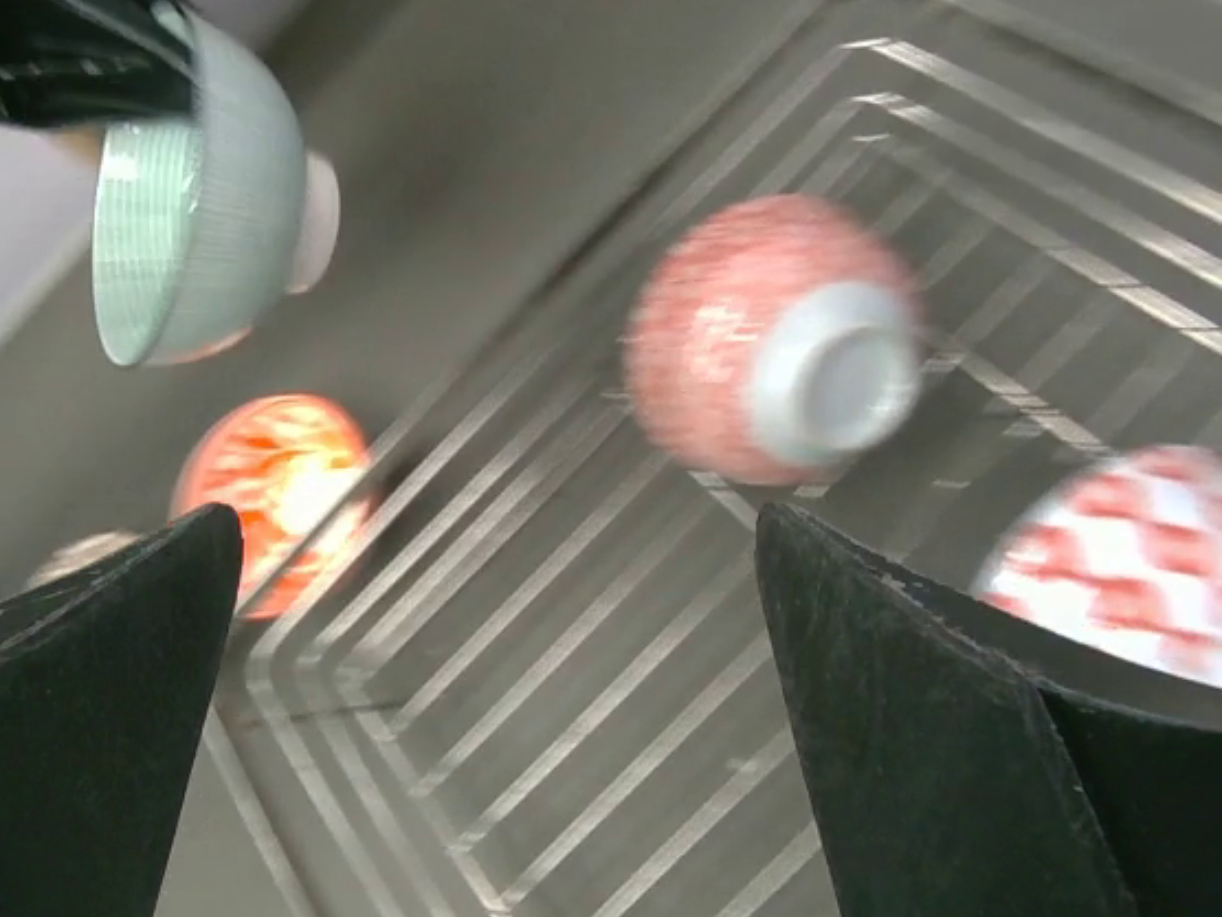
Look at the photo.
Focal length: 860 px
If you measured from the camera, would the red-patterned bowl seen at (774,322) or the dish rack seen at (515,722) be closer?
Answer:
red-patterned bowl
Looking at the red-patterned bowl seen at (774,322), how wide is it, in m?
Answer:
0.101
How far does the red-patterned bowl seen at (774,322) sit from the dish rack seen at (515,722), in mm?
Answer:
228
